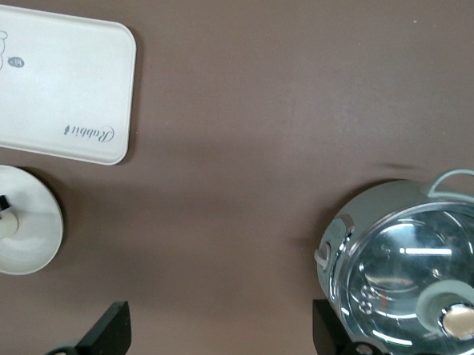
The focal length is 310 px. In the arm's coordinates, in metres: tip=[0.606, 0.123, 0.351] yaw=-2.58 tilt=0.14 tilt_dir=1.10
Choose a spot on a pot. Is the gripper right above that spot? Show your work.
Pot: pixel (406, 253)
Going straight down, the gripper lands at: (258, 189)
Error right in the image ~ 0.220 m
Error up in the image ~ -0.085 m
Image right, in the arm's axes = (cos(yaw), sin(yaw)) = (cos(-2.58), sin(-2.58)) = (-0.846, -0.533)
Image up, in the arm's axes = (-sin(yaw), cos(yaw)) = (0.533, -0.846)
Move = error right * image right + error up * image up = 0.220 * (-0.846, -0.533) + (-0.085) * (0.533, -0.846) = (-0.231, -0.045) m
Goal = tip + move = (0.606, 0.123) + (-0.231, -0.045) = (0.375, 0.078) m
Distance to move = sqrt((-0.231)**2 + (-0.045)**2) = 0.235 m
Lined up (within 0.02 m)? 0.235 >= 0.02, so no
